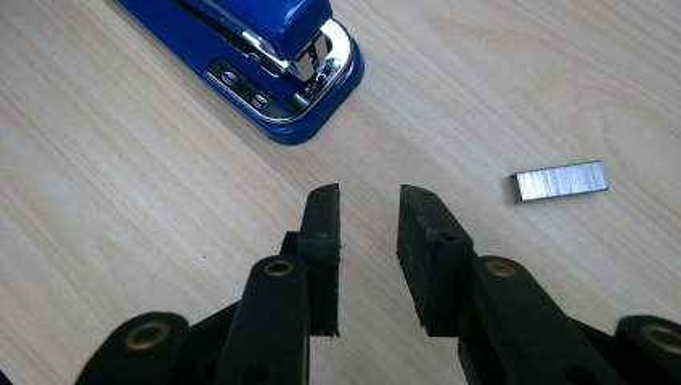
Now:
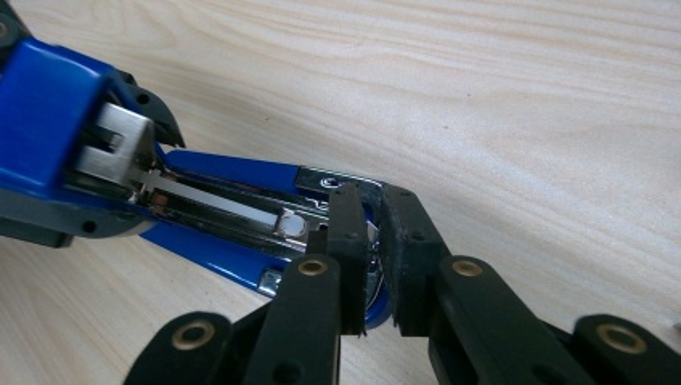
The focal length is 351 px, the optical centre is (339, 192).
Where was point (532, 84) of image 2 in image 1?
out of view
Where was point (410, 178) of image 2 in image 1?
[359, 33]
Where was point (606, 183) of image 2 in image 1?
[501, 75]
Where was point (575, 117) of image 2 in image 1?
[499, 21]
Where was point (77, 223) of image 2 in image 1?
moved
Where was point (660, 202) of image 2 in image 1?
[530, 97]
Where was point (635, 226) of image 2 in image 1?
[508, 109]
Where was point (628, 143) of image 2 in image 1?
[526, 51]
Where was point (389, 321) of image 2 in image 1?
[311, 140]
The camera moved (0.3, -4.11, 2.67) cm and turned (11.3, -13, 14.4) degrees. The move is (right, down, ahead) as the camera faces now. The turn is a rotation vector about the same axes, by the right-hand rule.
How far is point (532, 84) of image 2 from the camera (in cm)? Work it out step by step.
Match in image 1: out of view, so can't triangulate
Depth ≈ 14.2 cm
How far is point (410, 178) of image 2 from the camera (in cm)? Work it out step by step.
Match in image 1: (359, 33)
Lens distortion: small
Corrected for the turn = (359, 33) rotated by (-11.3, 13, -14.4) degrees = (406, 97)
Disparity in y = 97 − 178 = -81 px
Pixels from centre = 97 − 192 = -95 px
Depth = (focal length × move down − pixels from centre × move ahead) / disparity = (351 × (-4.11) − (-95) × 2.67) / (-81) = (-1442.61 − (-253.65)) / (-81) = -1188.96 / (-81) = 14.7 cm
